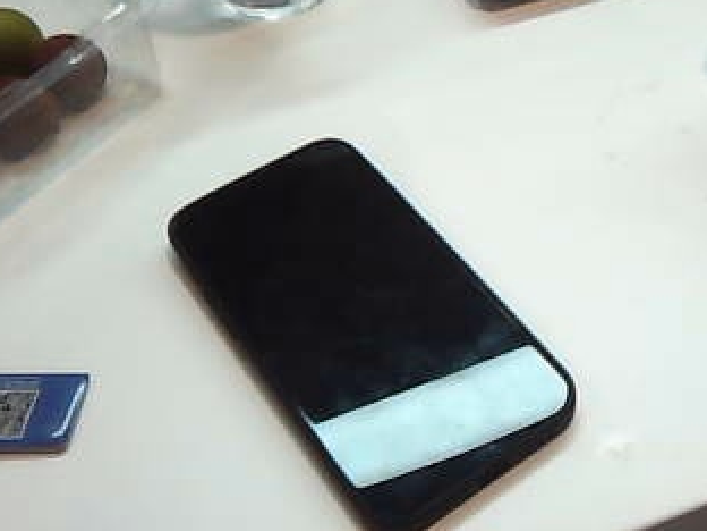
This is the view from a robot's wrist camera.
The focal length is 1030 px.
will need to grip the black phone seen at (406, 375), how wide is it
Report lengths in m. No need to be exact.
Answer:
approx. 0.08 meters
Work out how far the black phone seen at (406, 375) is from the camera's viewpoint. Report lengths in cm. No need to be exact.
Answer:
approx. 34 centimeters
